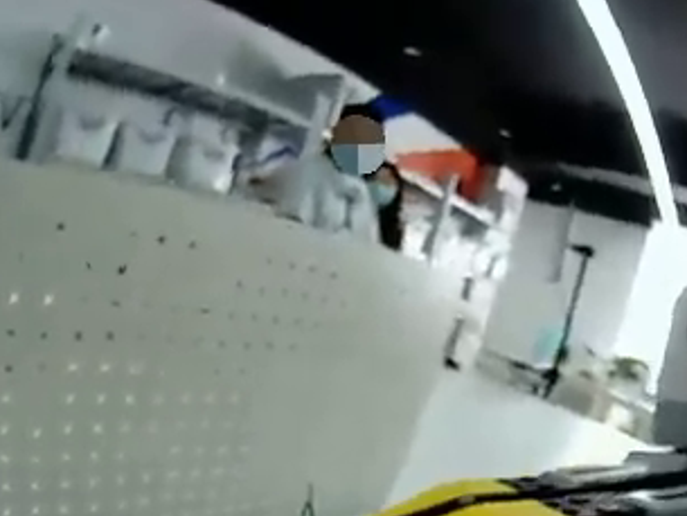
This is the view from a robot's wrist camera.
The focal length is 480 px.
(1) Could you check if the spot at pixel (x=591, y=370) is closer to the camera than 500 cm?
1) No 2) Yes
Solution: 2
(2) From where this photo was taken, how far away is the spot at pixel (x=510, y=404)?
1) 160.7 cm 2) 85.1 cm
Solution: 1
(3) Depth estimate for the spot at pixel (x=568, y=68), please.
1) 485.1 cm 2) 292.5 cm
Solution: 2
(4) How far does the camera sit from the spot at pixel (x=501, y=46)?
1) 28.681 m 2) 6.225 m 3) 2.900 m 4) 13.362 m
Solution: 3
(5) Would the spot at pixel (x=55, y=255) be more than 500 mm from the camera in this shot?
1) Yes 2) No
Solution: 2
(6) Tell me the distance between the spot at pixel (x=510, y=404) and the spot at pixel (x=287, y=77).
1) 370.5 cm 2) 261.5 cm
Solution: 2
